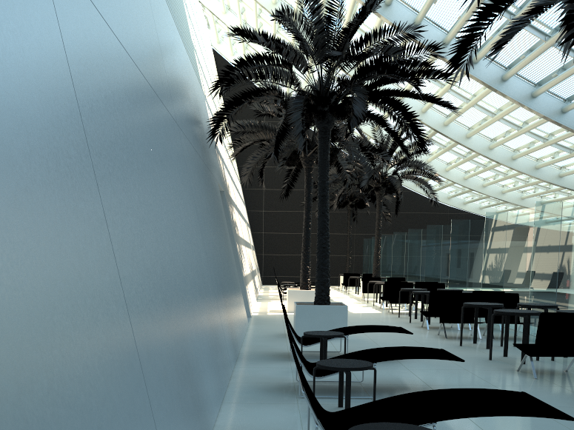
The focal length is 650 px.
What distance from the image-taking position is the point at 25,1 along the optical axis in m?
3.04

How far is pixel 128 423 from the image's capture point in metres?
2.91

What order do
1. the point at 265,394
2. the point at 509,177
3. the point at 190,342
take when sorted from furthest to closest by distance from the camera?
the point at 509,177, the point at 265,394, the point at 190,342

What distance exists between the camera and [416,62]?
13631 mm

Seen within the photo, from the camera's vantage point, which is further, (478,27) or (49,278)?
(478,27)

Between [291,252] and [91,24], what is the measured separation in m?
33.3

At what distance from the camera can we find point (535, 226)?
1243 centimetres

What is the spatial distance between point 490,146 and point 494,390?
830 inches

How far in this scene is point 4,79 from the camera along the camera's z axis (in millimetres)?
2482

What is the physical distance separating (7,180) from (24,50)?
0.82 m

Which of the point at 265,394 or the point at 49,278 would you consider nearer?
the point at 49,278

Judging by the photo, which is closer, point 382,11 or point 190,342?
point 190,342

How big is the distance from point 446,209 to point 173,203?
33059 mm

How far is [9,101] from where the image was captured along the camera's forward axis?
8.11 ft

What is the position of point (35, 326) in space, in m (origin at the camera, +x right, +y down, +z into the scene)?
(-0.84, 0.37, 2.12)

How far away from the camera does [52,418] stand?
2044mm

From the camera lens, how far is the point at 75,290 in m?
2.66

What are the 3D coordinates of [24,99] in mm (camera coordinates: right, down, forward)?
(-1034, -445, 2663)

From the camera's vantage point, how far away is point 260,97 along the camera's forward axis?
12.7 meters

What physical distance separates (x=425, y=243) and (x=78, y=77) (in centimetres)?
2045

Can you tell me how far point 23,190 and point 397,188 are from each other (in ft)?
75.6

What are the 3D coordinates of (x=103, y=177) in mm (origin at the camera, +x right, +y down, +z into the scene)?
(-1021, -199, 3678)

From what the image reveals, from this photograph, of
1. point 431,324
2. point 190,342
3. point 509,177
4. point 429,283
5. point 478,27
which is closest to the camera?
point 190,342
